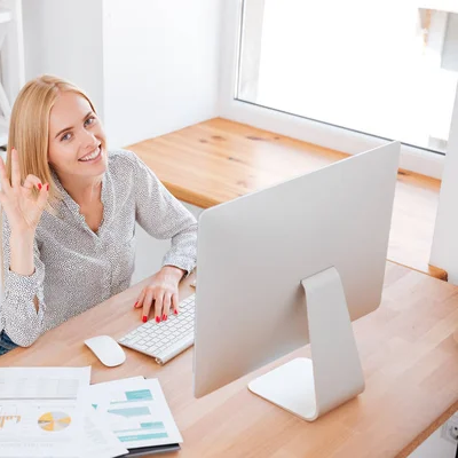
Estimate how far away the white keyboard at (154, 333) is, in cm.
180.3
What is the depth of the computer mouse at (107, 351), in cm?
175.6
